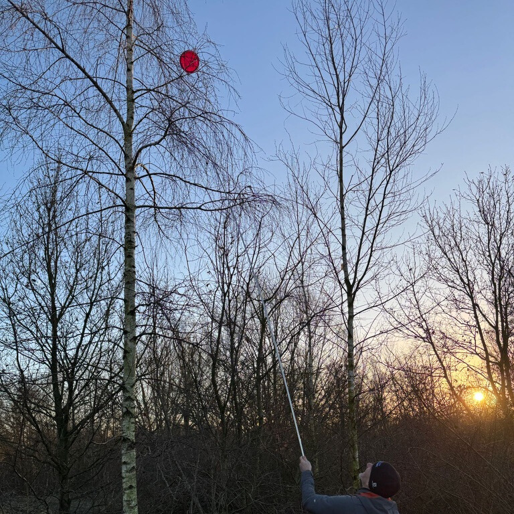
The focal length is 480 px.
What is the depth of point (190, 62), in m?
5.58
